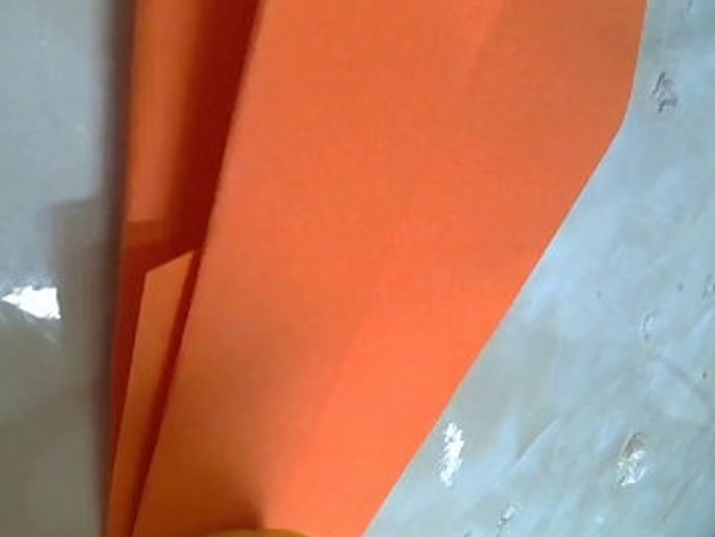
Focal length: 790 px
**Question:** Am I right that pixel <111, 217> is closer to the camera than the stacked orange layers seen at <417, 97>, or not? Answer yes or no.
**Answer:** yes

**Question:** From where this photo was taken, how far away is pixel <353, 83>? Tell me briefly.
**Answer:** Along the camera's viewing axis, pixel <353, 83> is 0.08 m out.

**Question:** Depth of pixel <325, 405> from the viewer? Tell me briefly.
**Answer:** The range from the camera to pixel <325, 405> is 0.09 m.

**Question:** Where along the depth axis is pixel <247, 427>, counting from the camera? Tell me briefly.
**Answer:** Pixel <247, 427> lies at roughly 0.08 m from the camera.

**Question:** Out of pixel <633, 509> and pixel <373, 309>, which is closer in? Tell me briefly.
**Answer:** Of pixel <633, 509> and pixel <373, 309>, the camera is closer to pixel <373, 309>.

